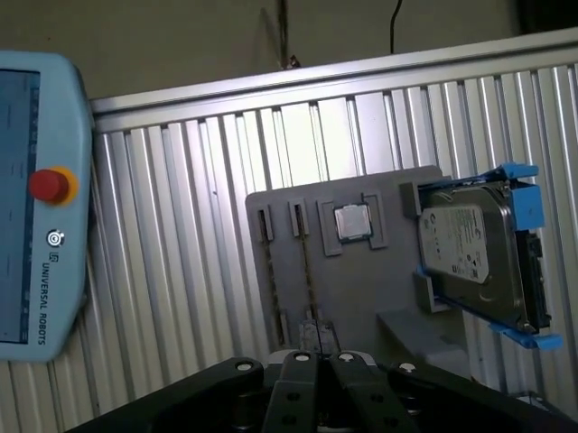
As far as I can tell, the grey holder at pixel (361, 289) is 14.5 inches from the camera.
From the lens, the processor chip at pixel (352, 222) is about 14.0 inches away.
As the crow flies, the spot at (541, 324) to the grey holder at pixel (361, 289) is 6.6 inches.
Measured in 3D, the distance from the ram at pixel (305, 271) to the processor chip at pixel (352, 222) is 2.7 inches.
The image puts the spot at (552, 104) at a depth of 14.7 inches.
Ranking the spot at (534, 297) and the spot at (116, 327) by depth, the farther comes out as the spot at (116, 327).
